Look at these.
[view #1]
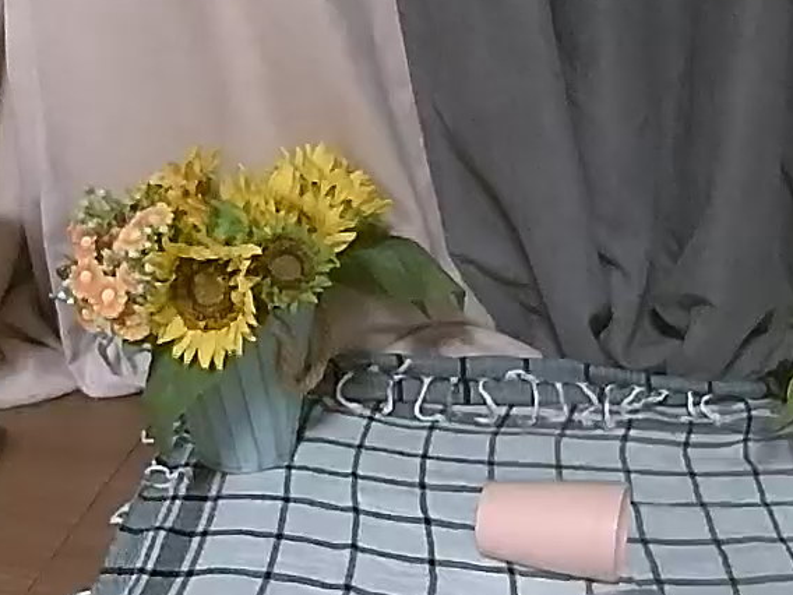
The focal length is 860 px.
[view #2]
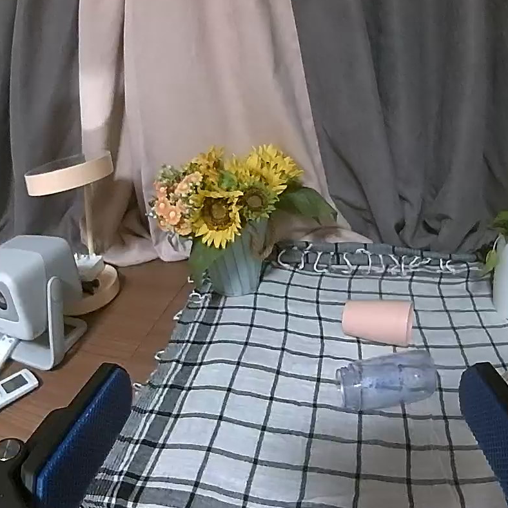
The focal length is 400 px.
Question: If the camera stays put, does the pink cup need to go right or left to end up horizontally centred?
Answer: left

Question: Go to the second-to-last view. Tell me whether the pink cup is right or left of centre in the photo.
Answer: right

